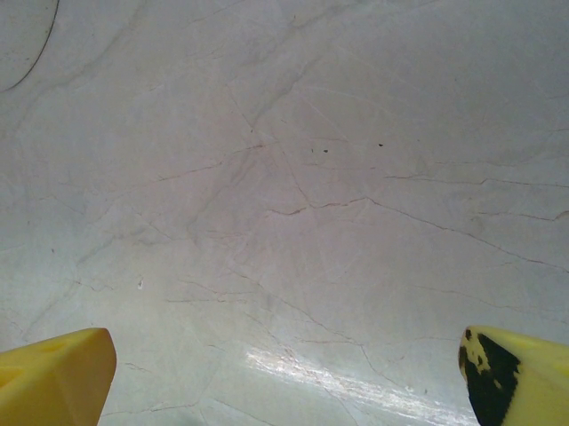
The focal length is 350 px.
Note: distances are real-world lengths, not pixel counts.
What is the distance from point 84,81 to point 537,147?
0.382 meters

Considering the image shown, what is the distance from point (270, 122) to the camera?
0.239 metres

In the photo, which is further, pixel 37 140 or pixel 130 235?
pixel 37 140

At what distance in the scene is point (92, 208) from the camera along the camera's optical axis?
1.091 ft

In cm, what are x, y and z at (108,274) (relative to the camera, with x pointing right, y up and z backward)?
(-15.7, -5.5, -31.8)

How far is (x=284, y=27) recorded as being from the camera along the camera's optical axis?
236mm

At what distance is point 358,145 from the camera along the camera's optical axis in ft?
0.683

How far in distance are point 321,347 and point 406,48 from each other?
0.184m

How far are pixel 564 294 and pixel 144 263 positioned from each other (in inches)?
11.02

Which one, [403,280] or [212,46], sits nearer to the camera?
[403,280]

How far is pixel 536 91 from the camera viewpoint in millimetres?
166

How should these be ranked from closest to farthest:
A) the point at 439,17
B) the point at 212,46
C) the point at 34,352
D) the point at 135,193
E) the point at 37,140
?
the point at 34,352 < the point at 439,17 < the point at 212,46 < the point at 135,193 < the point at 37,140

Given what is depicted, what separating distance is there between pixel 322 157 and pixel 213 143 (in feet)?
0.293

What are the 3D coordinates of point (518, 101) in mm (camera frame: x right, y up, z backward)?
(117, 55, -170)

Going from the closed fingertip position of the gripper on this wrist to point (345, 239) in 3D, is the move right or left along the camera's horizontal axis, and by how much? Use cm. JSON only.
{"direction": "right", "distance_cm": 3.8}

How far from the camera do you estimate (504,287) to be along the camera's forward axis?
0.170 meters

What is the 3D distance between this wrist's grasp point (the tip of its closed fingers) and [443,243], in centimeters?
12.6

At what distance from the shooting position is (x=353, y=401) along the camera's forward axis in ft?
0.670

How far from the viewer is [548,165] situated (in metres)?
0.163

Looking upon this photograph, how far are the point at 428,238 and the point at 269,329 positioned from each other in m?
0.117

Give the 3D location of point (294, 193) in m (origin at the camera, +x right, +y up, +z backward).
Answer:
(0.009, 0.013, -0.228)

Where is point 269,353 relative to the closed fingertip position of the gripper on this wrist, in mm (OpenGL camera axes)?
(-8, -58, -140)

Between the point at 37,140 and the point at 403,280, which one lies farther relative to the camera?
the point at 37,140

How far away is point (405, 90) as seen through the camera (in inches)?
7.72

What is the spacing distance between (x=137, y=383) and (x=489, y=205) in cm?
29.6

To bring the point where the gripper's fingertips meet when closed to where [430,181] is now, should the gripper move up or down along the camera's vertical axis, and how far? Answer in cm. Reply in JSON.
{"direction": "up", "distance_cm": 5.3}

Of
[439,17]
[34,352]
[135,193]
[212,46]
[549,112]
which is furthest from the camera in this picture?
[135,193]
